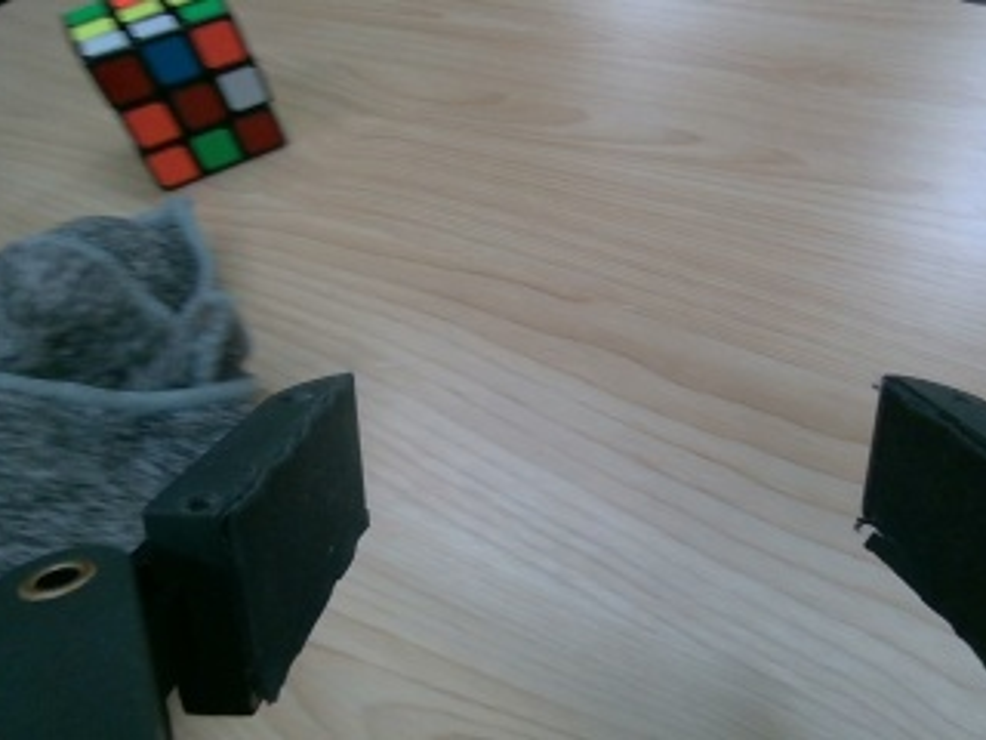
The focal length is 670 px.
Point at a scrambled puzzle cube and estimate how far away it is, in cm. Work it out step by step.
Position in the image: (164, 50)
Edge pixels: (118, 108), (240, 44)
Apparent size = √((240 − 118)² + (108 − 44)²) = 138 px
Physical size ≈ 5.2 cm
Depth = focal length × physical size ÷ apparent size = 670 × 5.2 ÷ 138 = 25.2 cm
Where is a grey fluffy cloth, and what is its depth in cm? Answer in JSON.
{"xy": [78, 346], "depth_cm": 16.8}
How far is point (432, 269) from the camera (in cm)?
23.4
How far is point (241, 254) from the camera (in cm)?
25.1
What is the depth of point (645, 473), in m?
0.18
